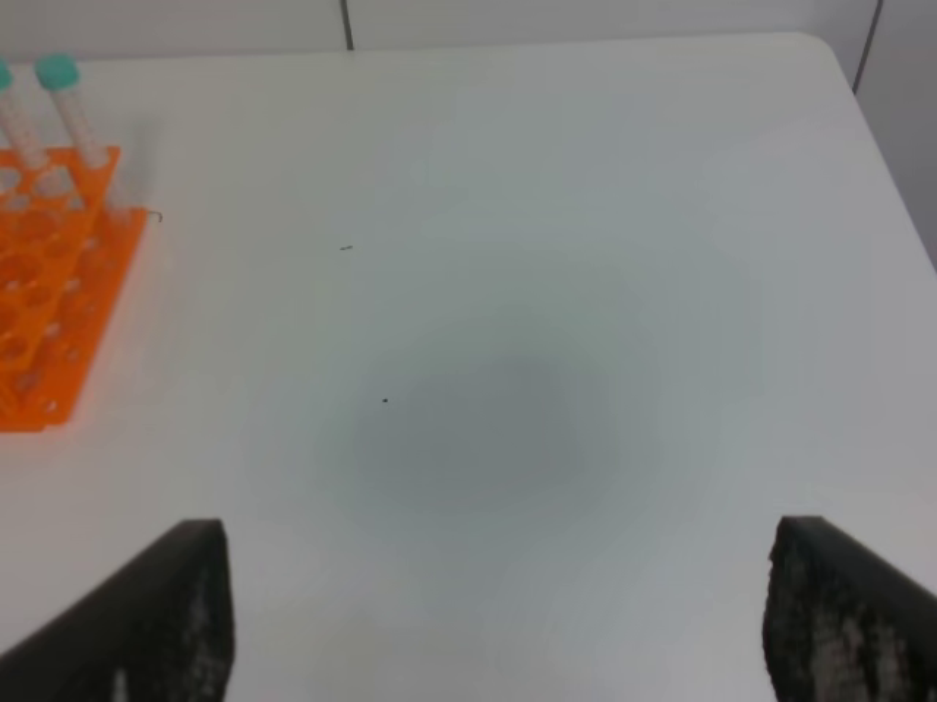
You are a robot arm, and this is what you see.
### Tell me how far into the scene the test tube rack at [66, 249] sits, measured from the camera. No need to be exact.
482 mm

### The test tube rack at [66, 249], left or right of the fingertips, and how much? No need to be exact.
left 219 mm

